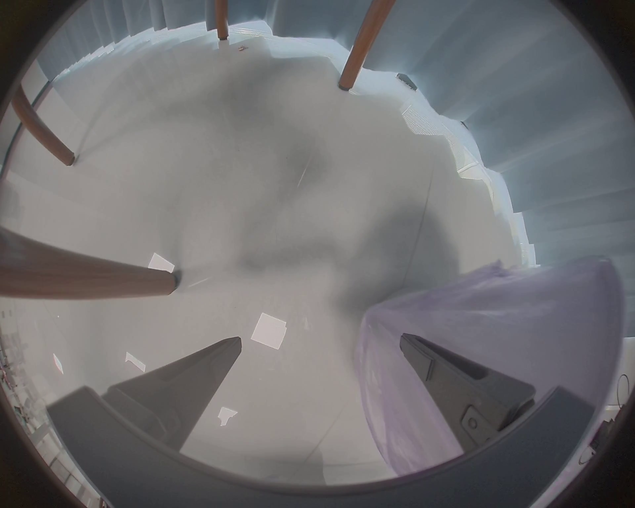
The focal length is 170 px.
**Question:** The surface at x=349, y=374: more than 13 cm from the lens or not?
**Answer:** Yes.

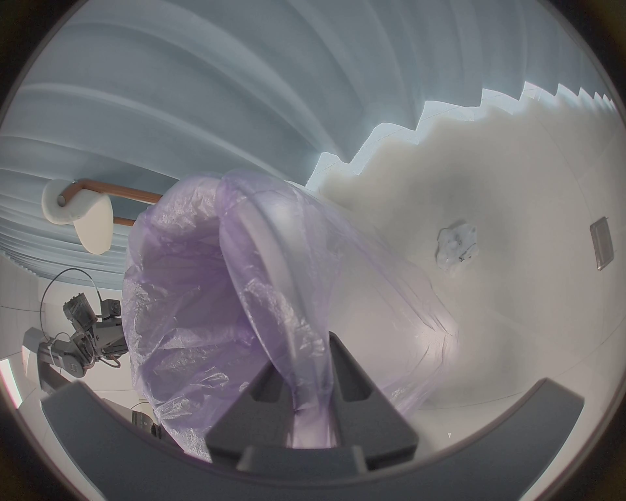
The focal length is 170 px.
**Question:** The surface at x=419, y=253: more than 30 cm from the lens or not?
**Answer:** Yes.

